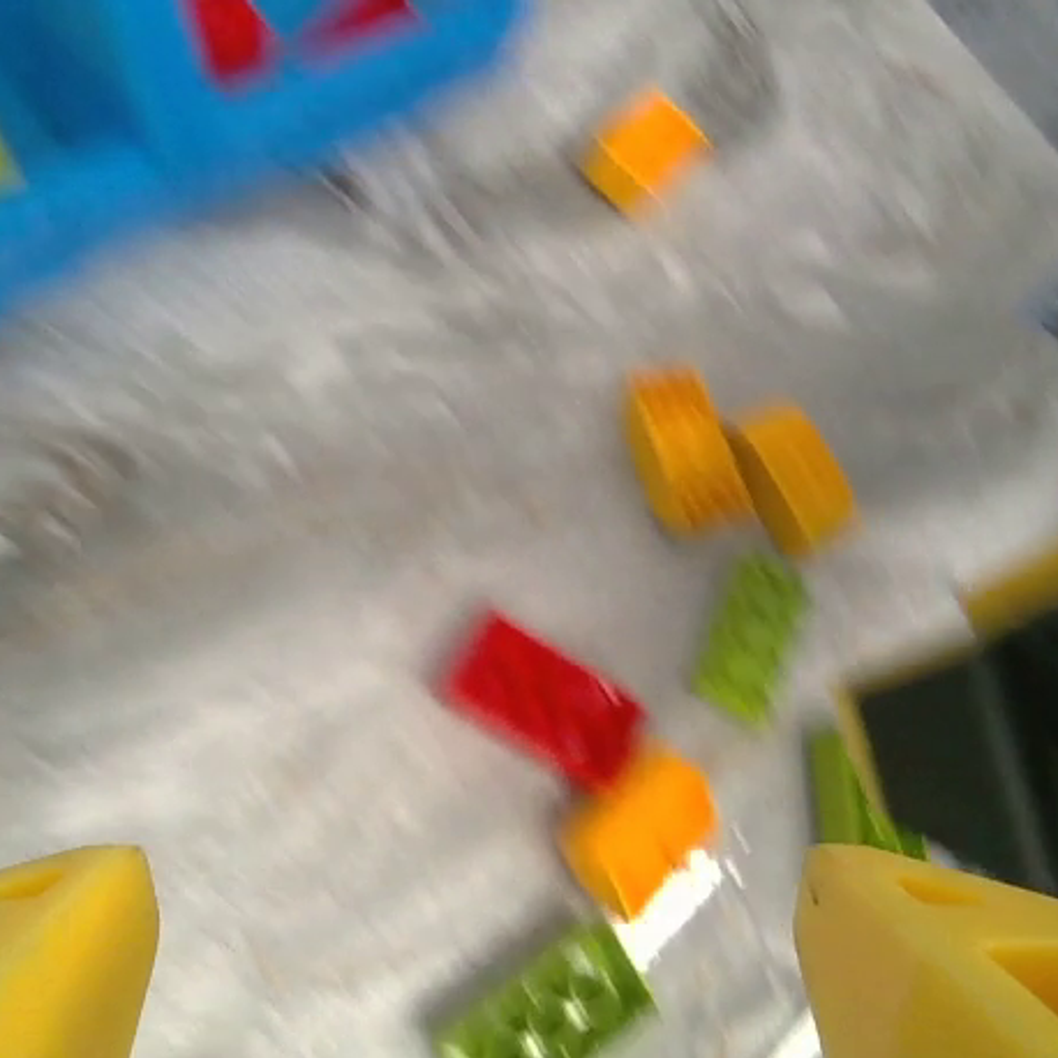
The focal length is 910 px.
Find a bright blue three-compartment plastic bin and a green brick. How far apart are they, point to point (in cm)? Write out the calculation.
Bright blue three-compartment plastic bin: pixel (135, 109), depth ~ 26.6 cm
Green brick: pixel (756, 629), depth ~ 34.3 cm
Difference in the image plane ~ 26.2 cm
Depth difference = 34.3 - 26.6 = 7.7 cm
Total distance = sqrt(difference in the image plane**2 + depth difference**2) = sqrt(26.2**2 + 7.7**2) = 27.3 cm
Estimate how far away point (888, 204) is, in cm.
45.4
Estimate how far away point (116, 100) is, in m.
0.270
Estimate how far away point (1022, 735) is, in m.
0.185
